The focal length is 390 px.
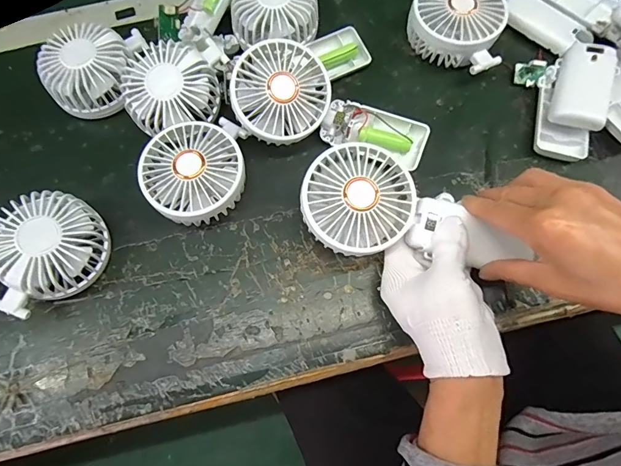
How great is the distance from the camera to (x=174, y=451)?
0.96 m

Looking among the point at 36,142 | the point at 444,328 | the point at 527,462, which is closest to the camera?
the point at 444,328

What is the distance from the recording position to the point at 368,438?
41.5 cm

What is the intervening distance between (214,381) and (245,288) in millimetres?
78

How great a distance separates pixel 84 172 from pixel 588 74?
0.48 metres

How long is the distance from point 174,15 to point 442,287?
1.086 feet

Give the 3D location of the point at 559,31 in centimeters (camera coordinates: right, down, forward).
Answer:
(25.2, -20.5, 42.3)

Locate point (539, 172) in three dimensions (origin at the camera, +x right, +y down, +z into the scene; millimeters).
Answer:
(162, -43, 295)

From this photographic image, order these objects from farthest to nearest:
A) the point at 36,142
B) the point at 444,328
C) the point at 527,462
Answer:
the point at 36,142
the point at 527,462
the point at 444,328

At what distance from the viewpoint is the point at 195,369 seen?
0.31 metres

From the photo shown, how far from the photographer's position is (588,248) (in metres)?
0.23

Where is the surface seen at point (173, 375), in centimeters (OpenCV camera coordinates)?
(-11.2, 11.5, 31.2)

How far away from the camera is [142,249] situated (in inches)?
13.50

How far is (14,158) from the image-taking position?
367 mm

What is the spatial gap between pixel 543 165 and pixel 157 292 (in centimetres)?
37.1

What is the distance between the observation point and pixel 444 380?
0.863ft

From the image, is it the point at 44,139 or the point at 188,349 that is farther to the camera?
the point at 44,139

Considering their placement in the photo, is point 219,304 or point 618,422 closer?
point 219,304

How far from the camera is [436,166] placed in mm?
379

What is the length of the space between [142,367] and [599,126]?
1.462 ft

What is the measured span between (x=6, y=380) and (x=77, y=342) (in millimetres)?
62

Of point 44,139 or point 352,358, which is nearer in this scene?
point 352,358

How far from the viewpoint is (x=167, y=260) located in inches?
13.40
